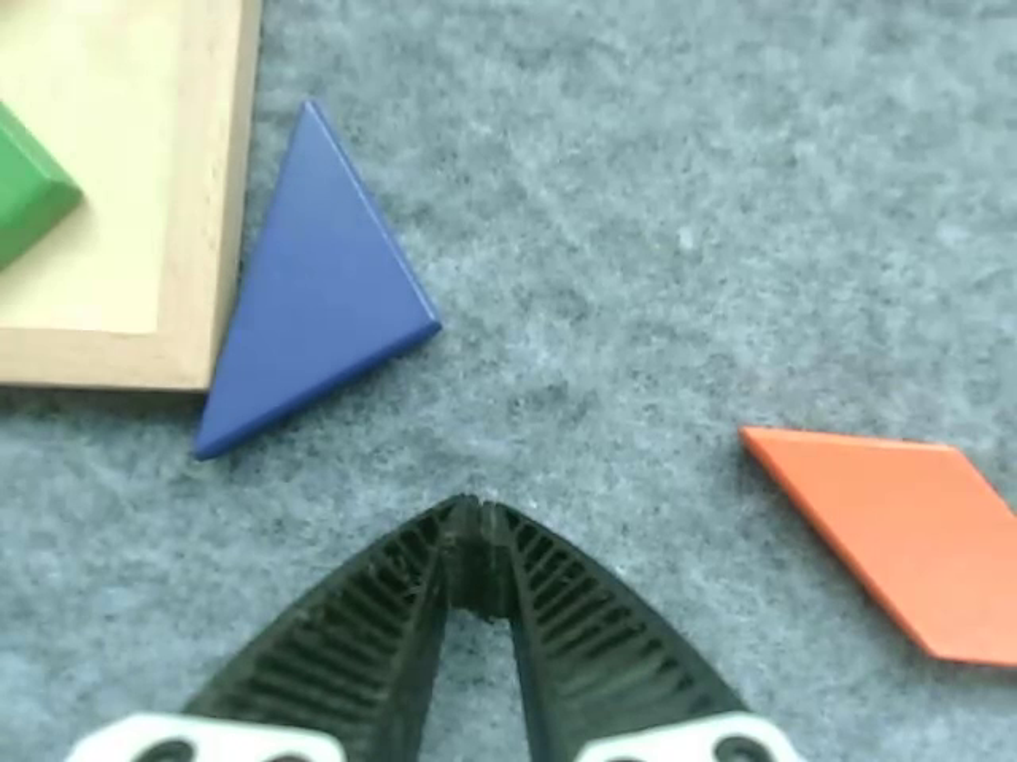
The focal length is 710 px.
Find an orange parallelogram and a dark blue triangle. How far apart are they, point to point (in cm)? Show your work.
Orange parallelogram: at (898, 532), depth ~ 12.1 cm
Dark blue triangle: at (310, 292), depth ~ 12.3 cm
Difference across the image ~ 10.8 cm
Depth difference = 12.3 - 12.1 = 0.2 cm
Straight-line distance = sqrt(difference across the image**2 + depth difference**2) = sqrt(10.8**2 + 0.2**2) = 10.8 cm
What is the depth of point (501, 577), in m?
0.109
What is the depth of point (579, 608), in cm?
9.5
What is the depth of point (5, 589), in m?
0.126
